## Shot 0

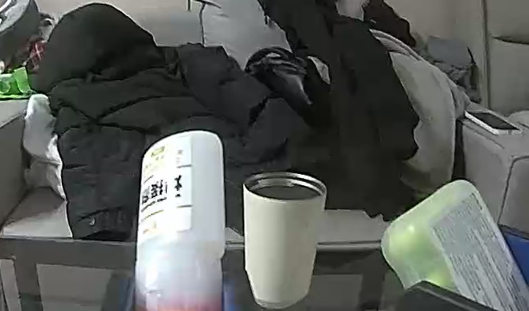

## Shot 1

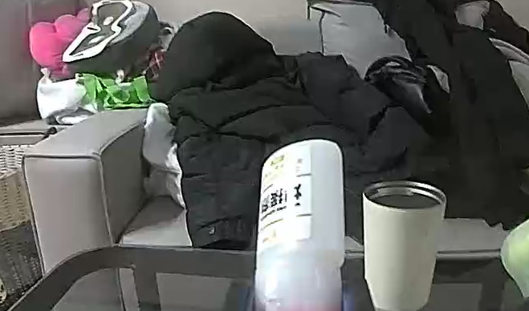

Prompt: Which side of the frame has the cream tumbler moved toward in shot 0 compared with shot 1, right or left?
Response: left

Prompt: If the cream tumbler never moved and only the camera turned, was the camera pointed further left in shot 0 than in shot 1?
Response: no

